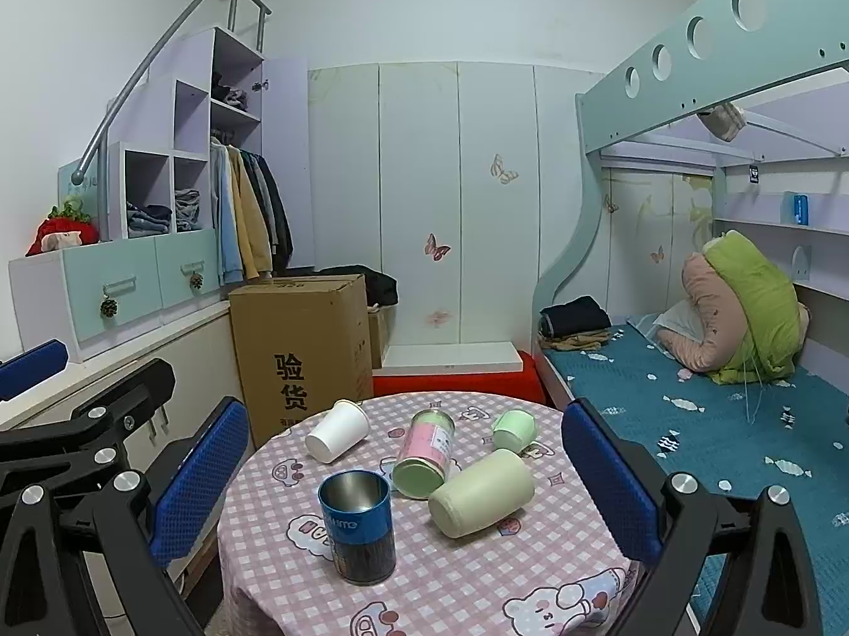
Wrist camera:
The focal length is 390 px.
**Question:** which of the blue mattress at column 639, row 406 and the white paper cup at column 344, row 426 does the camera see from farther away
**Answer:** My answer is the blue mattress.

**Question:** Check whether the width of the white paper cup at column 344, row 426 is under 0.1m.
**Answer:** Yes.

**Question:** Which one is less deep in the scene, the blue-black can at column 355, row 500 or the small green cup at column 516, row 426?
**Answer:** The closer one is the blue-black can.

